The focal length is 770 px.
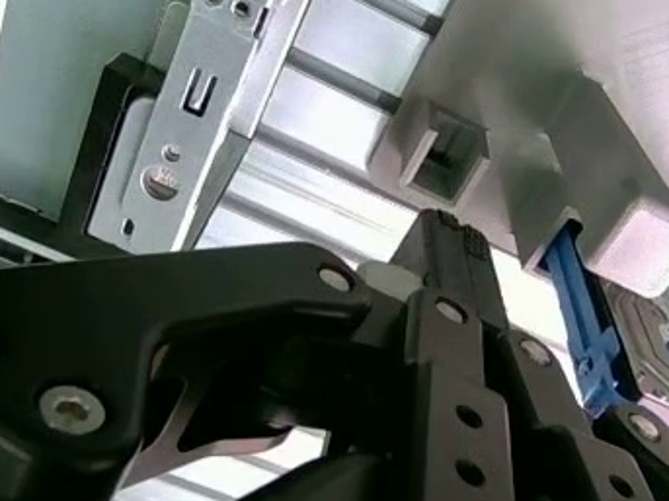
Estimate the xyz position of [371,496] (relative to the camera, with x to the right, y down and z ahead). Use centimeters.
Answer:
(0.4, 2.7, 8.3)

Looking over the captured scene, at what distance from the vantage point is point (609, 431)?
0.116 metres

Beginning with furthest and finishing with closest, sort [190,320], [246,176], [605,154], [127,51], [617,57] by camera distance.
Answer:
[246,176] > [617,57] > [605,154] > [127,51] > [190,320]

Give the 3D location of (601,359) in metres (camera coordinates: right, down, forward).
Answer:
(0.092, 0.037, 0.258)

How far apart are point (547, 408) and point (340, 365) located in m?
0.031

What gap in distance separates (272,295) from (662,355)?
0.203 metres

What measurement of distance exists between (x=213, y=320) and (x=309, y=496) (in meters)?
0.027

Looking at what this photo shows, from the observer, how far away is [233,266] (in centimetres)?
10.9

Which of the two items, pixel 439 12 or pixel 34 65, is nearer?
pixel 34 65

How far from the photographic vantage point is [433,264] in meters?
0.144

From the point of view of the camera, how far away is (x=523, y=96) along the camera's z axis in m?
0.350

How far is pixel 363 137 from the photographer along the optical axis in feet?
1.222

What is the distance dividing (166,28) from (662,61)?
233mm

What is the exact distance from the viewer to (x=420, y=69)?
0.351m

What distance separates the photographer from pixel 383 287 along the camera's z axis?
0.428 feet

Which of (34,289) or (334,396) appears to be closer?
(34,289)

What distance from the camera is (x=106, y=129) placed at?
0.199 m

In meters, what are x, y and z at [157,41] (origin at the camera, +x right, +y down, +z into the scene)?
(-0.044, -0.051, 0.198)

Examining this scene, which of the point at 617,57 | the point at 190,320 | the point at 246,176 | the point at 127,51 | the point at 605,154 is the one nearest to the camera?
the point at 190,320

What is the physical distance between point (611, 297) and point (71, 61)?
20.2cm

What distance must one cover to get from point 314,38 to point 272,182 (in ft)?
0.242

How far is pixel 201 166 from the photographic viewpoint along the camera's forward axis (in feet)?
0.651
